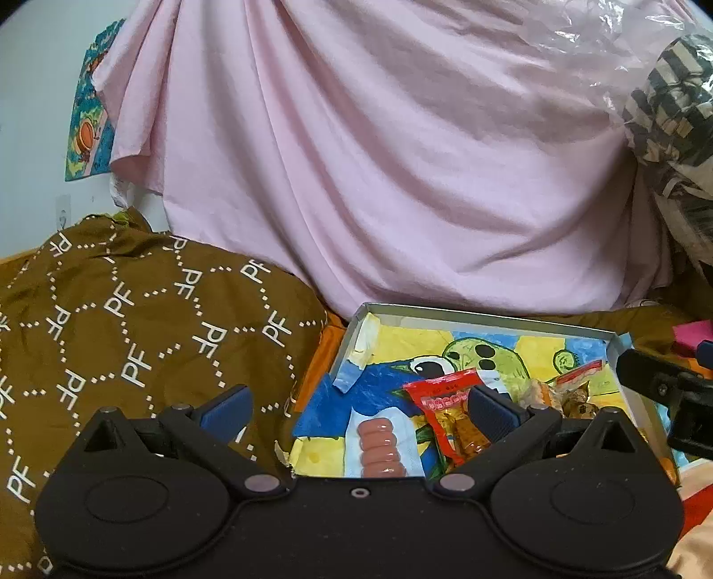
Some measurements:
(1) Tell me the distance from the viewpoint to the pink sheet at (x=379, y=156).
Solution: 41.9 cm
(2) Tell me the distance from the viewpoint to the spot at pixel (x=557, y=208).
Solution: 40.9 cm
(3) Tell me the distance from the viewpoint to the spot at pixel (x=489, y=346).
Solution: 38.6 cm
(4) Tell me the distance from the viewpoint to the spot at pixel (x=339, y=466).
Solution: 25.5 cm
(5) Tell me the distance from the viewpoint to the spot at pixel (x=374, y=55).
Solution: 37.3 cm
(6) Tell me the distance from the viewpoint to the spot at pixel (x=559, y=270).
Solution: 43.0 cm
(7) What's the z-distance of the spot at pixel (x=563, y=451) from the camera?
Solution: 7.7 cm
